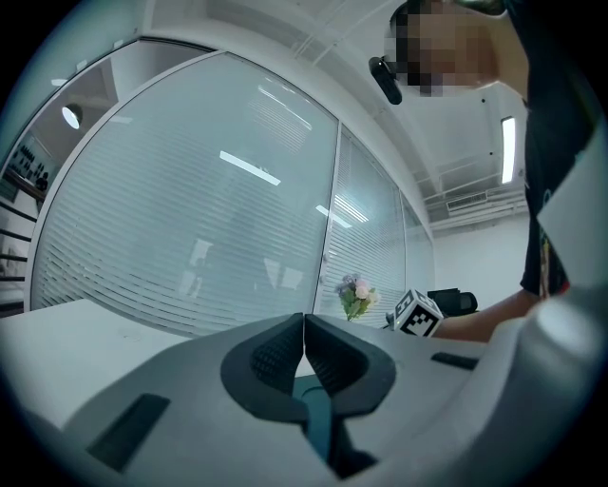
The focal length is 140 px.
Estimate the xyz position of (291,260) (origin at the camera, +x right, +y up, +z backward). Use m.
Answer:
(-0.049, -0.064, -0.538)

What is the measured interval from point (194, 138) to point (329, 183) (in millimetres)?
644

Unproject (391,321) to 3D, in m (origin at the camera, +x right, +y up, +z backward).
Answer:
(0.185, -0.166, -0.253)

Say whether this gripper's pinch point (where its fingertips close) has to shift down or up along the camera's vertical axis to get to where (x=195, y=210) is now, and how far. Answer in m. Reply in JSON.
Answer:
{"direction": "up", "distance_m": 0.154}

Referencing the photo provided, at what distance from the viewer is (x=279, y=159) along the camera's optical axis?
57.5cm

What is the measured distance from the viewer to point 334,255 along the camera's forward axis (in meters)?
0.67

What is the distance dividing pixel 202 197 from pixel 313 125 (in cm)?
81.0

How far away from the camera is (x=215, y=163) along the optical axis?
41.8cm

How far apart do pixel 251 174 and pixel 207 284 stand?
41.2 centimetres

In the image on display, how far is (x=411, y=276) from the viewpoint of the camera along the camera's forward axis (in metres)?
1.32

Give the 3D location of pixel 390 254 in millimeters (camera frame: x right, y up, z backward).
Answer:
(697, -89, -1045)

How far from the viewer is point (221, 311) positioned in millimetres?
378

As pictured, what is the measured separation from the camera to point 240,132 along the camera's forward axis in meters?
0.48

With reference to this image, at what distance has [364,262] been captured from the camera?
2.638ft

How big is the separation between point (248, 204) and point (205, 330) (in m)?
0.43

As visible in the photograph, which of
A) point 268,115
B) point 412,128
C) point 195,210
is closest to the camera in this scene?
point 195,210

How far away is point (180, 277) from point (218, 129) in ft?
1.83

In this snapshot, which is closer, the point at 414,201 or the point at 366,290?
the point at 366,290

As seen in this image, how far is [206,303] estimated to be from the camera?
0.36 meters

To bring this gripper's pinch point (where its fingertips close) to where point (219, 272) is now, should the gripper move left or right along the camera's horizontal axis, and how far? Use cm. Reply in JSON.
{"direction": "left", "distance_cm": 26.3}

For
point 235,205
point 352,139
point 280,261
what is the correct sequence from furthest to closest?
1. point 352,139
2. point 280,261
3. point 235,205

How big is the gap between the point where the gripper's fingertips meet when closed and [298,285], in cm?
44.5

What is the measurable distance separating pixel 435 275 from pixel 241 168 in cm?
351.0

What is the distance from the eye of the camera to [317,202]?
2.166ft

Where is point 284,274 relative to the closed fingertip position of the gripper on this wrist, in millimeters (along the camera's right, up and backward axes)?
(-79, -60, -404)

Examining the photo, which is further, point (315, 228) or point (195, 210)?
point (315, 228)

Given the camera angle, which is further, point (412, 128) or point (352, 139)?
point (412, 128)
